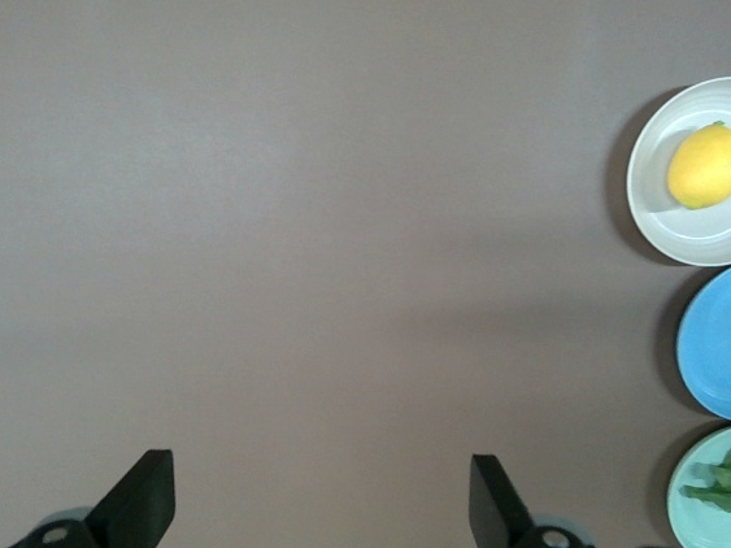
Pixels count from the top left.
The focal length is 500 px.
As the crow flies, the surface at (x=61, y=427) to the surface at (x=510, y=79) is 26.2 in.
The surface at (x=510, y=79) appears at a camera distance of 21.6 in.
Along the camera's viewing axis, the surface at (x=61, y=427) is 23.6 in out.
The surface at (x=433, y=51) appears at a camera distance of 21.3 in.
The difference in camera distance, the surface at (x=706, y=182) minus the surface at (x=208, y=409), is -3.7 in.
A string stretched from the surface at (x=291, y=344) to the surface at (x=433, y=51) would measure 14.2 in.
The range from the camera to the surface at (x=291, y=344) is 23.2 in.
